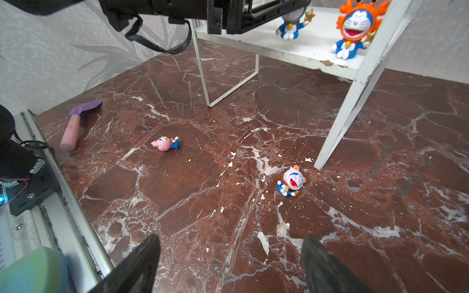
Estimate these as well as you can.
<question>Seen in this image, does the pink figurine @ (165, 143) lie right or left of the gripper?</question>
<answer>left</answer>
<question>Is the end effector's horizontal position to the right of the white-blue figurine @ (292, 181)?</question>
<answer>no</answer>
